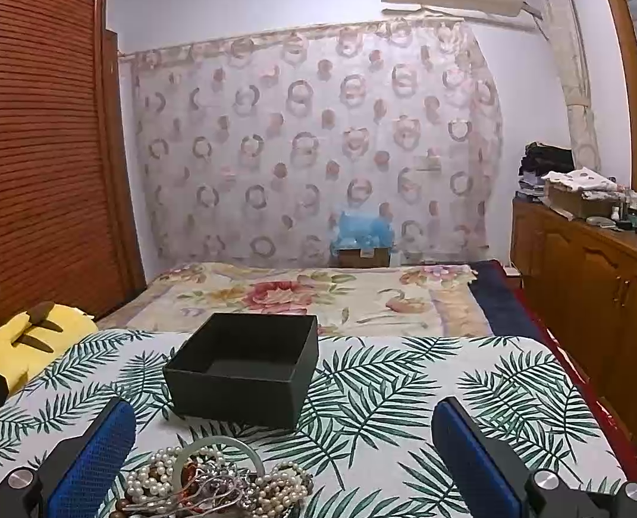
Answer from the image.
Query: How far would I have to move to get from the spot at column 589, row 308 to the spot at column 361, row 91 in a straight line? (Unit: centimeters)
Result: It's about 169.6 centimeters.
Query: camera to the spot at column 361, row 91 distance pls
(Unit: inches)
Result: The camera is 80.7 inches from the spot at column 361, row 91.
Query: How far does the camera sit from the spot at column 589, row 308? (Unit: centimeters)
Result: Looks like 128.5 centimeters.
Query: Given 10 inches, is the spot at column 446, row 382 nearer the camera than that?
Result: No
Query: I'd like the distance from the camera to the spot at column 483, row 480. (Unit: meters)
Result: That's 0.074 meters.
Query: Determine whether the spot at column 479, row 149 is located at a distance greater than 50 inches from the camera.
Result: Yes
